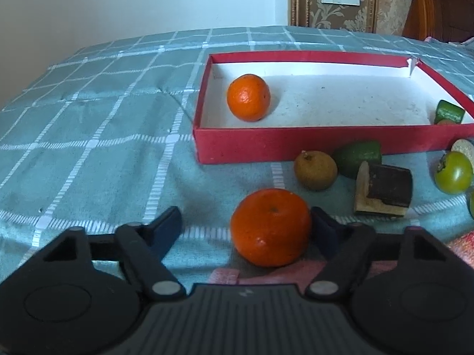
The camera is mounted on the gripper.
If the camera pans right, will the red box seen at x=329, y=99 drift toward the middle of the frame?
yes
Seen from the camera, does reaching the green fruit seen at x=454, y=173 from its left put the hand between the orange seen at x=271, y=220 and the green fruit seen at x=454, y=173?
yes
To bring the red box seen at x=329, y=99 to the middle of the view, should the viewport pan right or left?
right
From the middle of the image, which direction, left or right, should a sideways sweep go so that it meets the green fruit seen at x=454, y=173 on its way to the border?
right
